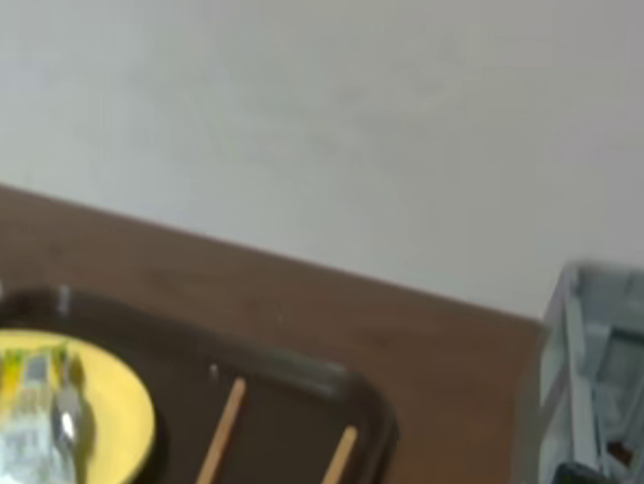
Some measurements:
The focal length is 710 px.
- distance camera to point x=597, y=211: 0.594 m.
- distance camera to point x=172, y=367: 0.477 m.
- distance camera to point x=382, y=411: 0.454 m.
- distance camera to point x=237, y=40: 0.626 m.
